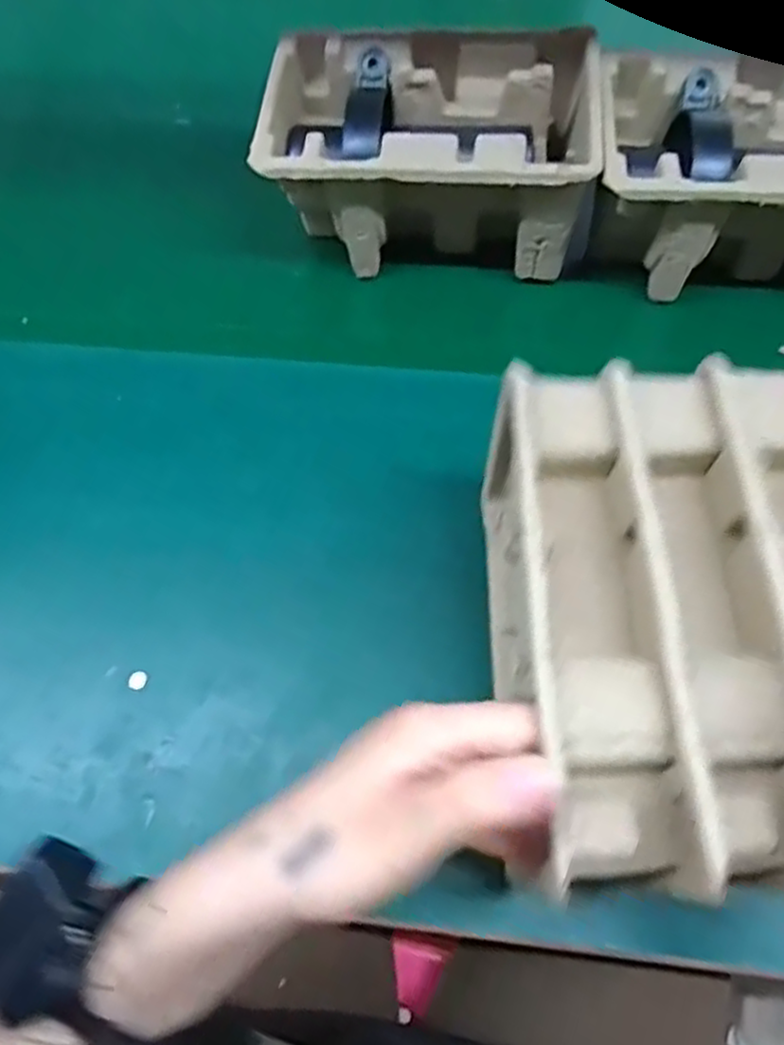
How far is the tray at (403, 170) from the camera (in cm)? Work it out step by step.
Opposite edges: (248, 154), (602, 154)
Real span: about 25.9 cm
Span in pixels = 602 - 248 = 354 px
Focal length: about 710 px
Distance = focal length * real span / span in pixels = 710 * 25.9 / 354 = 51.9 cm
